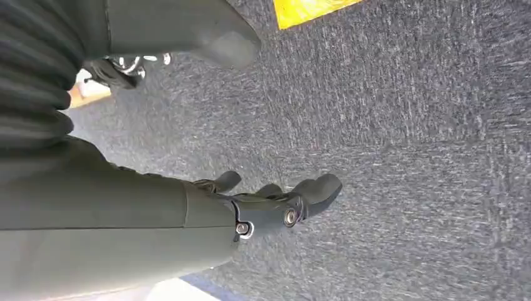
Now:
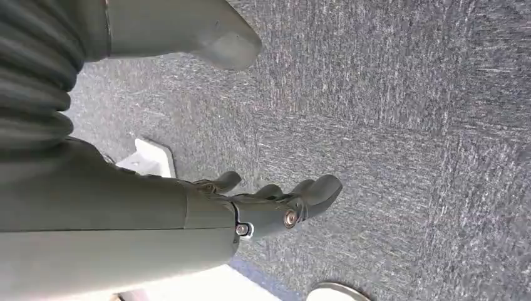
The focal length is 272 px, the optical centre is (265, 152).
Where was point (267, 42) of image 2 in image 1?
[277, 87]
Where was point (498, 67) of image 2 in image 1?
[523, 59]
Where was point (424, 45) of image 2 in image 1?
[436, 55]
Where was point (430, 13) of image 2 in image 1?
[433, 24]
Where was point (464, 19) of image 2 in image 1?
[471, 22]
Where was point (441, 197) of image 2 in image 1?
[501, 209]
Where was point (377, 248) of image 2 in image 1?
[440, 281]
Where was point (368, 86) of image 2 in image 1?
[387, 106]
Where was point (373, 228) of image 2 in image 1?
[430, 258]
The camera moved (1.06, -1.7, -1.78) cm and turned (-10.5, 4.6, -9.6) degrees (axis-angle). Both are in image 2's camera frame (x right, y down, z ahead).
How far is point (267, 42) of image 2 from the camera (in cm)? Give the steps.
Match in image 1: (277, 87)
Lens distortion: small
With the camera's turn undone = (277, 87) rotated by (10.5, -4.6, 9.6) degrees = (271, 33)
Disparity in y = 33 − 42 = -9 px, too small to triangulate
Estimated depth ≈ 70.7 cm
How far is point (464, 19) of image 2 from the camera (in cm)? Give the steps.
Match in image 1: (471, 22)
Lens distortion: small
With the camera's turn undone = (471, 22) rotated by (10.5, -4.6, 9.6) degrees = (479, 3)
Disparity in y = 3 − 19 = -16 px
Pixels from centre = 3 − 152 = -149 px
Depth = (focal length × move down − pixels from centre × move ahead) ÷ disparity = (272 × (-1.7) − (-149) × (-1.78)) ÷ (-16) = (-462.4 − 265.22) ÷ (-16) = -727.62 ÷ (-16) = 45.5 cm
